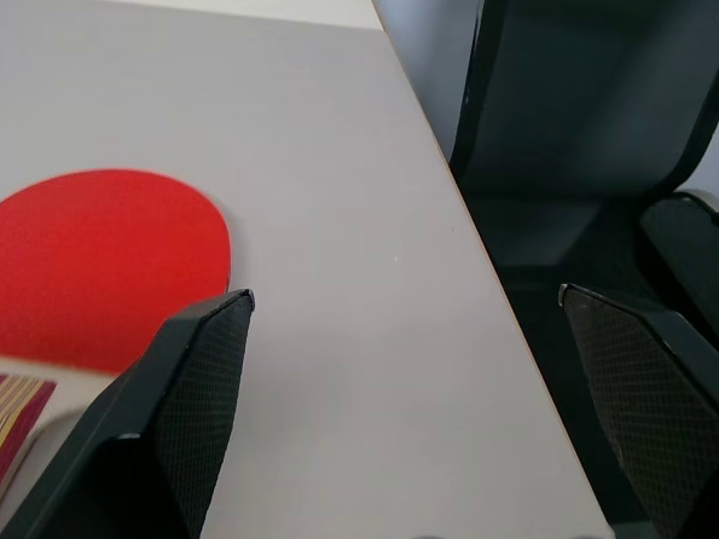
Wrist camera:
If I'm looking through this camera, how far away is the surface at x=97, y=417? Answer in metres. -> 0.062m.
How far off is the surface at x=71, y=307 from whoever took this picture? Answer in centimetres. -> 24.9cm.
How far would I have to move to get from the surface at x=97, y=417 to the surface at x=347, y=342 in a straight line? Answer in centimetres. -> 19.4cm.
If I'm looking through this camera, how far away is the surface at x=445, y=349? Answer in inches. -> 10.2in.
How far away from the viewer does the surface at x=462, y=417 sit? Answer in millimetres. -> 233mm.
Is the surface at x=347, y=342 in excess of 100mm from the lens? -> Yep.
